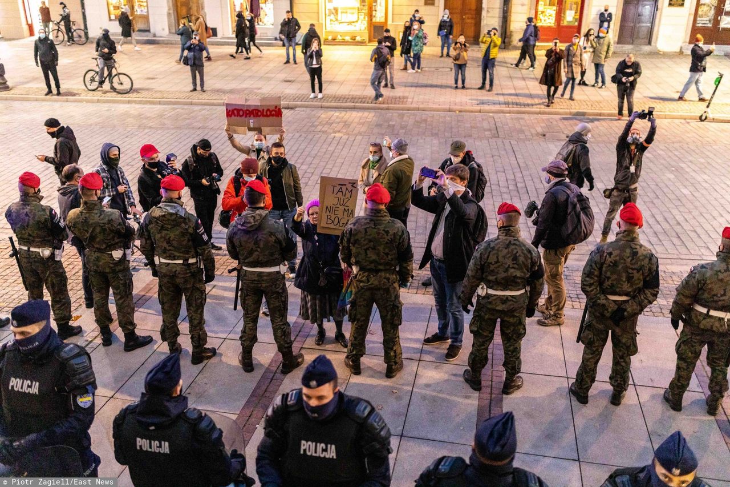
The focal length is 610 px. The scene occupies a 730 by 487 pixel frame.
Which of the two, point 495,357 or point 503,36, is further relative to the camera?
point 503,36

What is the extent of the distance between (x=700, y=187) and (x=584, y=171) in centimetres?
445

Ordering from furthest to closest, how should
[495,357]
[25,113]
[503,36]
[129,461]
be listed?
[503,36] > [25,113] > [495,357] > [129,461]

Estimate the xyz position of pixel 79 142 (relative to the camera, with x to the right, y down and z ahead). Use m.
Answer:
(-6.74, -2.38, 14.50)

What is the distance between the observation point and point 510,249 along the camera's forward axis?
562 centimetres

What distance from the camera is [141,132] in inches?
606

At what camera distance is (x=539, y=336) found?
725 cm

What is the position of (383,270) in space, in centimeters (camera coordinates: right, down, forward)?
(18, 27, 601)

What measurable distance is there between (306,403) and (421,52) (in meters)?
20.0

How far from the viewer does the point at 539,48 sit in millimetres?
25484

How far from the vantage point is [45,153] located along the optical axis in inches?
542

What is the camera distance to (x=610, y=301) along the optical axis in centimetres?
570

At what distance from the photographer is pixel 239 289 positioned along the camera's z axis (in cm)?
715

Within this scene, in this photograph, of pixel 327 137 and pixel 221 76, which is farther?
pixel 221 76

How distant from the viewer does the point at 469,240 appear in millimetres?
6637

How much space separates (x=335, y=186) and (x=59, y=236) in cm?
308

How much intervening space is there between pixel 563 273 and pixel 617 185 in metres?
2.16

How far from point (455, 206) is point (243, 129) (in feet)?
13.9

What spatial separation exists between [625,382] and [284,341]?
3.40 m

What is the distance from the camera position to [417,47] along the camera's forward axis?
70.5 ft

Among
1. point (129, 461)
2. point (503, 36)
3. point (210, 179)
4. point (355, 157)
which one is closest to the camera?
point (129, 461)

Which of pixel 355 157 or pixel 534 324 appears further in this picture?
pixel 355 157

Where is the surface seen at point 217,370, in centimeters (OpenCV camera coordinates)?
(-158, 136, 659)
